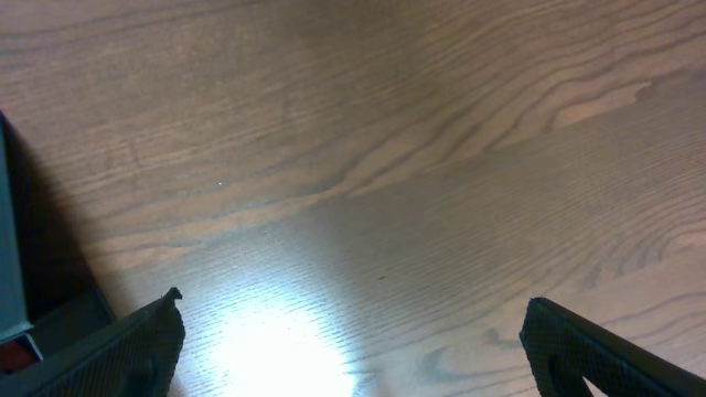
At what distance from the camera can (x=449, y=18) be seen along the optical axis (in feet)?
1.13

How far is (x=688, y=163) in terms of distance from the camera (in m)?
0.40

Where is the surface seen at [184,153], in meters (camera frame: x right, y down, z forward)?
(-0.148, -0.039, 0.320)

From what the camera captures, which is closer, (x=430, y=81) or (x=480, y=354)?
(x=430, y=81)

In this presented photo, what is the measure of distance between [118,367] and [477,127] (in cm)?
35.0

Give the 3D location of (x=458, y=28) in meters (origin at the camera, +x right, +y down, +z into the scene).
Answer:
(0.105, -0.164, 0.346)

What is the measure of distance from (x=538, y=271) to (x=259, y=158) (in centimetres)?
31.2

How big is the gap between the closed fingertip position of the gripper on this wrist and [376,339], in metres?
0.29

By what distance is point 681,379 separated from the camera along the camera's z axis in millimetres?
60

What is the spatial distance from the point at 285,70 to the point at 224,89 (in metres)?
0.06

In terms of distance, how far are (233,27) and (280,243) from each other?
0.656 ft

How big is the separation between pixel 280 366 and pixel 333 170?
0.654 ft

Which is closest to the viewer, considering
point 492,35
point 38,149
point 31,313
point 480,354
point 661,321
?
point 31,313

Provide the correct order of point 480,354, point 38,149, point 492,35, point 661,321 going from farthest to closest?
point 661,321, point 480,354, point 492,35, point 38,149

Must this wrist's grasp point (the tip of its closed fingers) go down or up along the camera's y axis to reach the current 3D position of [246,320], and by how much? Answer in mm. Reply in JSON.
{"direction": "down", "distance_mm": 83}

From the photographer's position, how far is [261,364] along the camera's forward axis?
1.139ft

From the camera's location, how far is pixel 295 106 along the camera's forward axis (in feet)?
1.08

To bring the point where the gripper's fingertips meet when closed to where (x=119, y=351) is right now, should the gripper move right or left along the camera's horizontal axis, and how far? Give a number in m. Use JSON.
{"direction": "left", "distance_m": 0.045}

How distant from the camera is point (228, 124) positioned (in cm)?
32.3

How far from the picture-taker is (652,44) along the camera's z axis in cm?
37.7

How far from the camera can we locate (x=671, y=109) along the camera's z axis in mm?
387

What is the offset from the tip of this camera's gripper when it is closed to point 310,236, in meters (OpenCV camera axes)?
(-0.037, 0.003, 0.248)

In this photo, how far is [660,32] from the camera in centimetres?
37.7

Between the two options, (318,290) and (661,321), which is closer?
(318,290)

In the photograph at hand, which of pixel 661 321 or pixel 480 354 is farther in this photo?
pixel 661 321

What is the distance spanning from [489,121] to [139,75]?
1.076 feet

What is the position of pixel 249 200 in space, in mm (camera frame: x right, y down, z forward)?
(-93, 3, 332)
